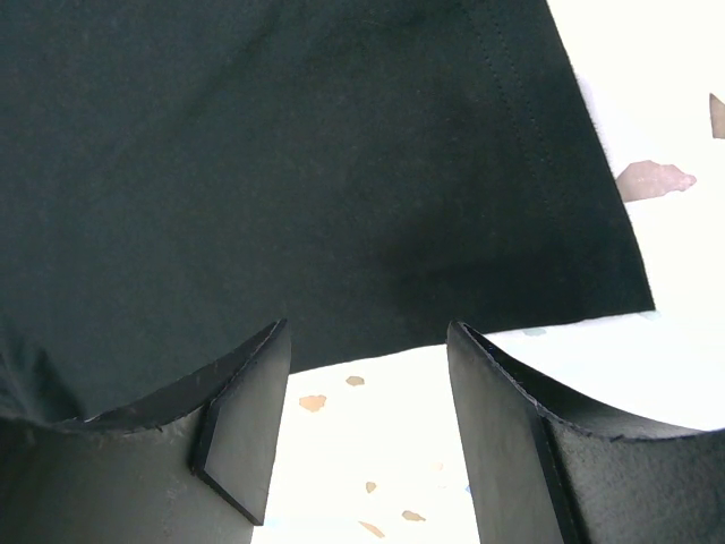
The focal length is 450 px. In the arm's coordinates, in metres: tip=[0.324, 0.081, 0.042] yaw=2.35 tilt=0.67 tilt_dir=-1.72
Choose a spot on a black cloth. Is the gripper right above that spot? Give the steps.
Black cloth: at (374, 172)
Going straight down, the gripper lands at: (404, 298)
Error right in the image: about -0.011 m
Error up in the image: about 0.049 m
Image right, in the arm's axes = (cos(yaw), sin(yaw)) = (cos(2.35), sin(2.35)) = (-0.703, 0.711)
Image up, in the arm's axes = (-sin(yaw), cos(yaw)) = (-0.711, -0.703)
Move = error right * image right + error up * image up = -0.011 * (-0.703, 0.711) + 0.049 * (-0.711, -0.703) = (-0.027, -0.042) m
New position = tip + move = (0.324, 0.081) + (-0.027, -0.042) = (0.297, 0.039) m
Length of the move = sqrt((-0.027)^2 + (-0.042)^2) = 0.050 m
Lined up (within 0.02 m)? 0.050 >= 0.02, so no
